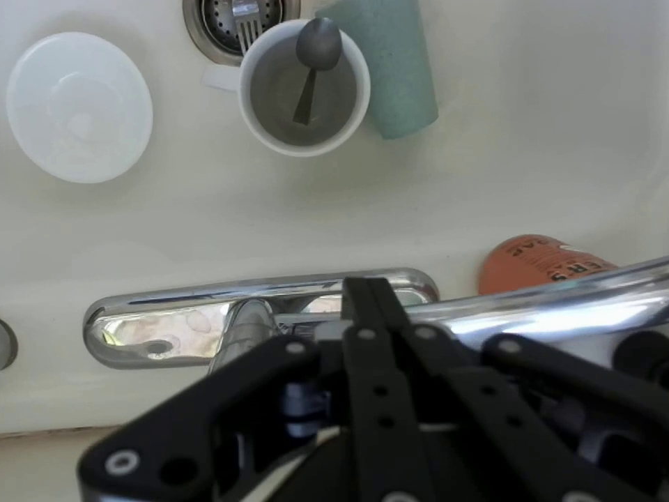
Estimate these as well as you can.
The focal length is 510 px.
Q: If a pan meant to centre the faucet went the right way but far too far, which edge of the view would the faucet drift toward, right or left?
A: Left.
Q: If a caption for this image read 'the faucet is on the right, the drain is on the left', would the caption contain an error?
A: No.
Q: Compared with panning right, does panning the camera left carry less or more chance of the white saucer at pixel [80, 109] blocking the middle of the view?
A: More.
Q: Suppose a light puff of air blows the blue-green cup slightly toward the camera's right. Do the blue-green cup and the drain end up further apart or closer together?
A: Further apart.
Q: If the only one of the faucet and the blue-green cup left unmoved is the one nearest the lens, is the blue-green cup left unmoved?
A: No.
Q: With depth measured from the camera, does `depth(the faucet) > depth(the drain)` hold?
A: No.
